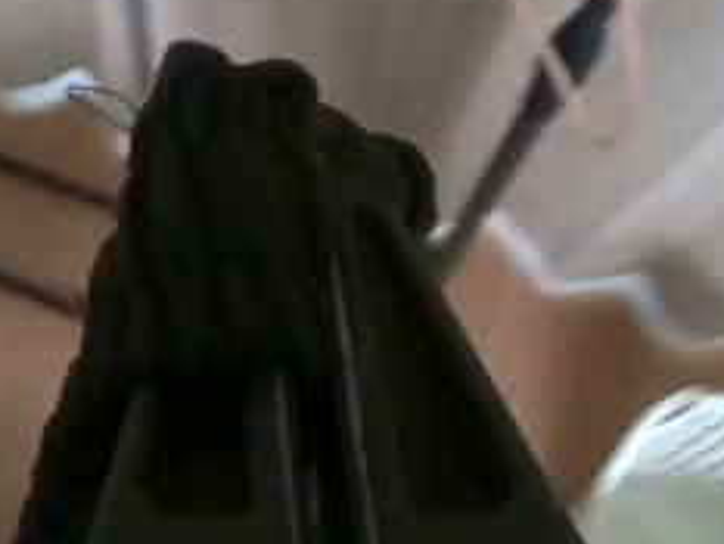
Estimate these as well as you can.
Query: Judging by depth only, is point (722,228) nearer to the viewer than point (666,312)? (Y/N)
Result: Y
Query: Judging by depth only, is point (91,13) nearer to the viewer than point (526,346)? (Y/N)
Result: Y
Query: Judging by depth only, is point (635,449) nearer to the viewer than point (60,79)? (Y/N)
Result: Y
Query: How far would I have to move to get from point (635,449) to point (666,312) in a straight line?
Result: 0.48m
